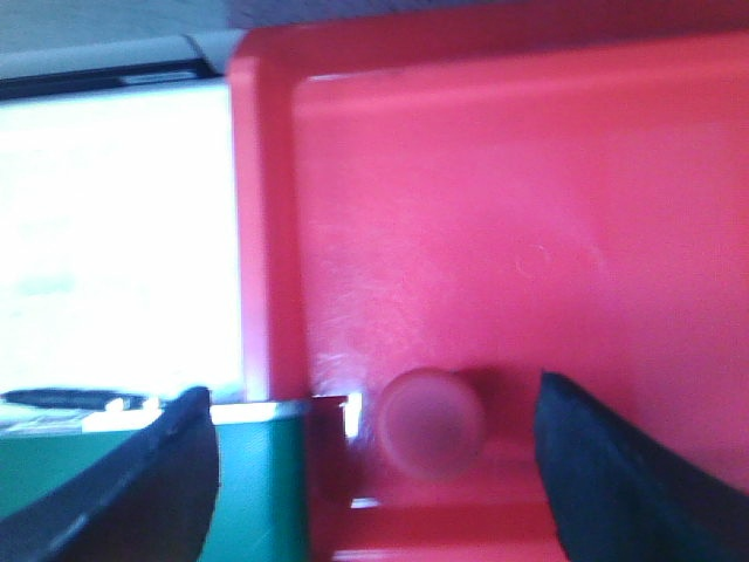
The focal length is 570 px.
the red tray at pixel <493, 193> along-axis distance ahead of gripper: 18 cm
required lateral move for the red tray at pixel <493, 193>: Right
